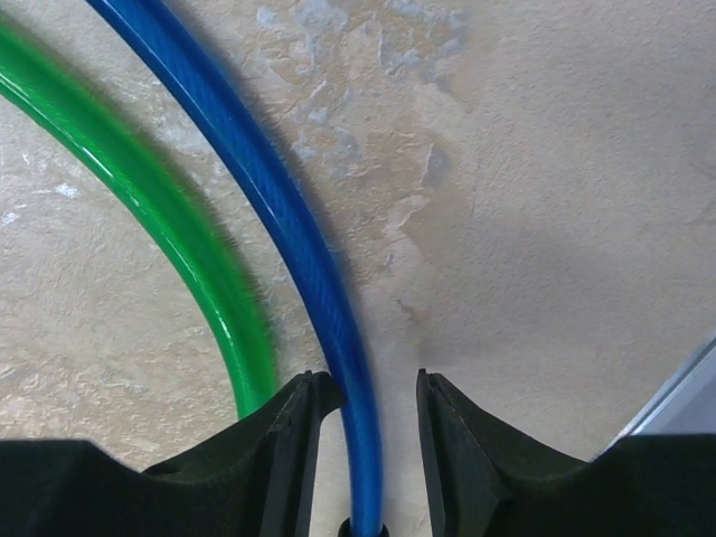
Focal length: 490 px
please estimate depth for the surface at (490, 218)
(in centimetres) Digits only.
13.9
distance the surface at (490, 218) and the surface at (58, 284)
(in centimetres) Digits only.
12.9
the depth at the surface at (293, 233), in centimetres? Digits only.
13.3
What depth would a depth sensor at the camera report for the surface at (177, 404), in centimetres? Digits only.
16.9
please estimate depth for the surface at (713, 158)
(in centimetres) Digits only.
13.1
